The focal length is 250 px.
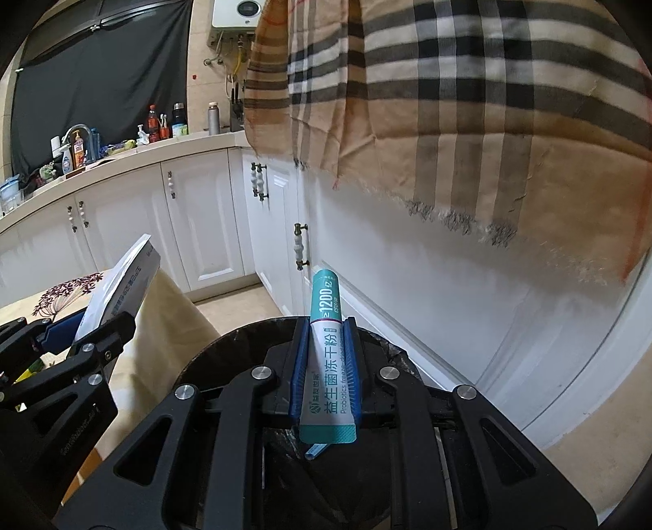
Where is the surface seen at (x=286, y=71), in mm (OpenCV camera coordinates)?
(-81, -376, 386)

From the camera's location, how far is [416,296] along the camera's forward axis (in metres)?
0.331

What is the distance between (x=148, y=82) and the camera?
95.4cm

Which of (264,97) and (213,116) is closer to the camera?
(264,97)

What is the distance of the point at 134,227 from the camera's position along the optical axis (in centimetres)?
84.8

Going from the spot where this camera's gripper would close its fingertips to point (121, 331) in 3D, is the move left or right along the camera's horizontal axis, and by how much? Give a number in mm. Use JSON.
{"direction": "left", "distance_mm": 124}

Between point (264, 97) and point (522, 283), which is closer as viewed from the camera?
point (522, 283)

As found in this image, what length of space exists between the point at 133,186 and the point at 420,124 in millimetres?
1082

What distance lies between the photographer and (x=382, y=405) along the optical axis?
6.7cm

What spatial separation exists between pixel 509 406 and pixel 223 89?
5.954 ft

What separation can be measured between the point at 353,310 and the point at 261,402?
429 millimetres

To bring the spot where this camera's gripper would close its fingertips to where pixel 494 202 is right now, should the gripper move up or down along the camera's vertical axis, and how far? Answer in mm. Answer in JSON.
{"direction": "up", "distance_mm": 84}

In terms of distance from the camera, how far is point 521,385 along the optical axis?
198 mm

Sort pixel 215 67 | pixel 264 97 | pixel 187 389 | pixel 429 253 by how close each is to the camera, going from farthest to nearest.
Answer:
pixel 215 67
pixel 264 97
pixel 429 253
pixel 187 389

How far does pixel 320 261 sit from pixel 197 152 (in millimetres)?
748

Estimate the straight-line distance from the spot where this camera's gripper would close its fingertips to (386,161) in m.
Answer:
0.186

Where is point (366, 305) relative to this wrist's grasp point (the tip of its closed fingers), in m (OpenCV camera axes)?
(0.071, 0.041, 0.323)

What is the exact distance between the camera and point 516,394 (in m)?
0.204

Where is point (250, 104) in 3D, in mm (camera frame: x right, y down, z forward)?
(-149, -307, 400)

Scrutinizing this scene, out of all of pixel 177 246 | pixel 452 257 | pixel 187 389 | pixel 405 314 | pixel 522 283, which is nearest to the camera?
pixel 187 389

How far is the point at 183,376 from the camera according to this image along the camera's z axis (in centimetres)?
23.8

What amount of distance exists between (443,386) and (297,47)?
1.938 ft

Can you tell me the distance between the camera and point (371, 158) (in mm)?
253

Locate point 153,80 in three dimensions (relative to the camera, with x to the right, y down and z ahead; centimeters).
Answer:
(-108.4, -114.1, 96.3)

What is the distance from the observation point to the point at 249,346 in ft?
1.015

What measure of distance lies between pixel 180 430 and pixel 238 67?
172.9 cm

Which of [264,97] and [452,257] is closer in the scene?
[452,257]
